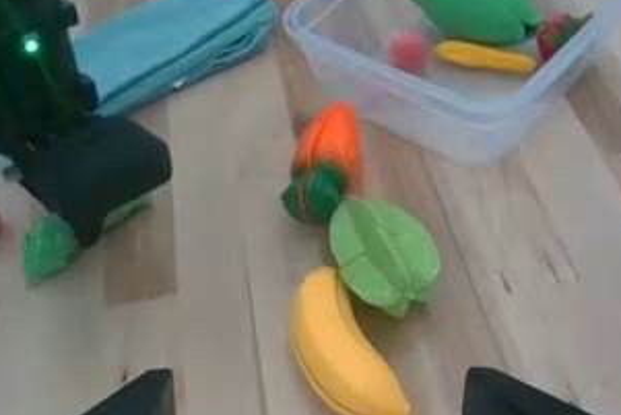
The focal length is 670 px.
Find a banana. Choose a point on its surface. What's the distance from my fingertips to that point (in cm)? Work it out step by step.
Where the fingertips would meet: pixel (325, 393), depth: about 10.9 cm
Banana: pixel (349, 376), depth: about 31.8 cm
Ahead = object depth - fingertip depth = 31.8 - 10.9 = 20.9 cm
Right of the fingertips: about 3.2 cm
Down from the fingertips: about 2.8 cm
Straight-line distance = sqrt(ahead^2 + right^2 + down^2) = sqrt(20.9^2 + 3.2^2 + 2.8^2) = 21.3 cm
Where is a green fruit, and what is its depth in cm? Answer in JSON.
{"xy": [477, 5], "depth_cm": 43.7}
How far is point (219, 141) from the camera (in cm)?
47.0
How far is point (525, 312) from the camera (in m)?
0.350
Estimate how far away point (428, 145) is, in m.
0.424
